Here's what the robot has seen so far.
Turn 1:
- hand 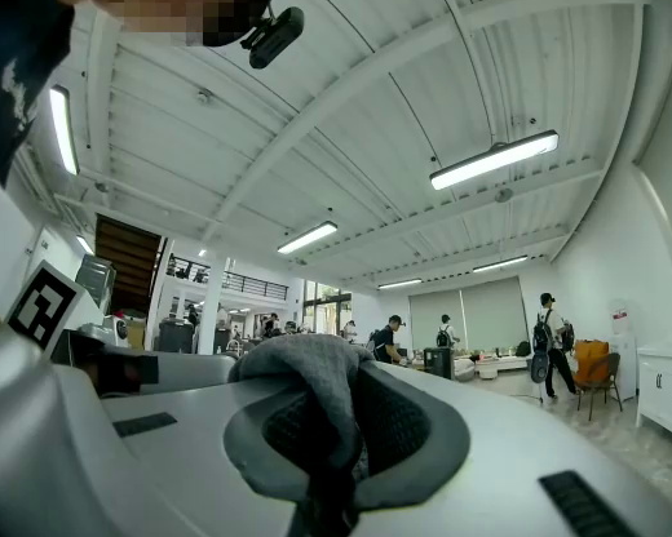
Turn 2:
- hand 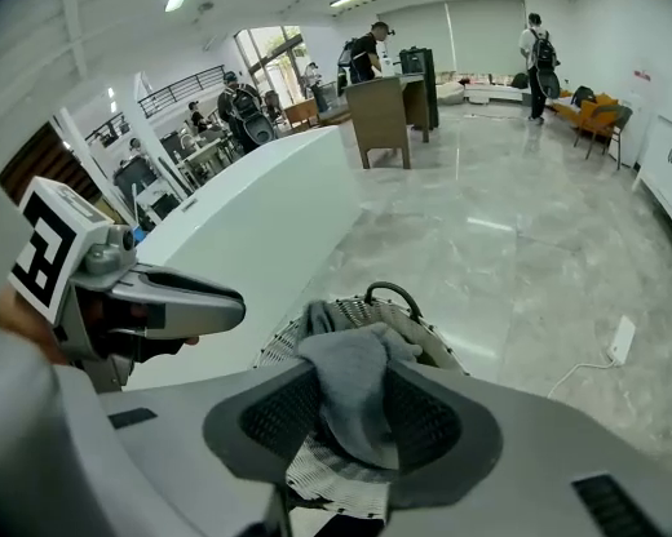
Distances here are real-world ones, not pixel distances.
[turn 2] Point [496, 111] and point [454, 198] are 3.29 m apart.
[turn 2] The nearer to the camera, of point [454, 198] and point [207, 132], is point [454, 198].
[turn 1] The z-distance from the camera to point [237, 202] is 2.22 m.
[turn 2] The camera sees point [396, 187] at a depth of 1.35 m.
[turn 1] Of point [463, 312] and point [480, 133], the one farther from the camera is point [463, 312].
